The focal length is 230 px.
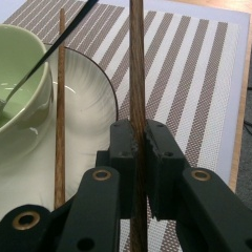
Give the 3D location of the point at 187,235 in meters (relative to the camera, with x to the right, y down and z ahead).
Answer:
(0.018, 0.033, 0.069)

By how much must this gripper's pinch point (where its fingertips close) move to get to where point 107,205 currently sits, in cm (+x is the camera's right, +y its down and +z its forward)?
(-0.9, 1.4, -5.5)

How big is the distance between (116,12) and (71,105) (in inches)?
6.62

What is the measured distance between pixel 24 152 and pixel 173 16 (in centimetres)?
25.2

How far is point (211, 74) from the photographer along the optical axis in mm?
239

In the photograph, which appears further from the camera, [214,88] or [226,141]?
[214,88]

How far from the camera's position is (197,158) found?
18.8 centimetres

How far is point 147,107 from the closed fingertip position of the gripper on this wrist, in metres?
0.109

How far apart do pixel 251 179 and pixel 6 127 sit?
0.915 m

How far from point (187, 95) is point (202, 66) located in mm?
45

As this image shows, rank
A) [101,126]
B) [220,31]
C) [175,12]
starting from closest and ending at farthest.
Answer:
1. [101,126]
2. [220,31]
3. [175,12]

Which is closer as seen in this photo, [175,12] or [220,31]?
[220,31]

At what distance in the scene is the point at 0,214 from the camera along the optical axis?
0.516ft

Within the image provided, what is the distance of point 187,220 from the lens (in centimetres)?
7.0

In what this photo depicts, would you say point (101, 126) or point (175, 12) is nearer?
point (101, 126)

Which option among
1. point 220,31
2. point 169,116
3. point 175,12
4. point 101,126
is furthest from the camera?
point 175,12

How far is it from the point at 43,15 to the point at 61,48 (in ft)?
0.463

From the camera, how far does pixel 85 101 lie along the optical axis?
0.210m

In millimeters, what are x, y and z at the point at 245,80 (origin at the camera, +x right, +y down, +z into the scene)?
(123, -47, 239)

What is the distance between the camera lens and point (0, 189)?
170 millimetres

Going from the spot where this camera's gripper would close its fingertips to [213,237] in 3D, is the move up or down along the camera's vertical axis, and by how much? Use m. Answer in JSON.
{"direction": "down", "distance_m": 0.019}

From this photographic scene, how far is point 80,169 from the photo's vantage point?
0.176m

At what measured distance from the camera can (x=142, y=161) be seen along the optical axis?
0.296ft

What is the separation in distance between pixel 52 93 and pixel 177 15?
0.717 feet

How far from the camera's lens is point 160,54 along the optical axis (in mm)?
258

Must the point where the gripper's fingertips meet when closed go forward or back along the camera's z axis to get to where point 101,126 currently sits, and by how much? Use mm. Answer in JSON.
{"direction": "forward", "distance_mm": 78}

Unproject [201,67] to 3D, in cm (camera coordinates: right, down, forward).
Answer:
(7.9, -6.2, 24.5)
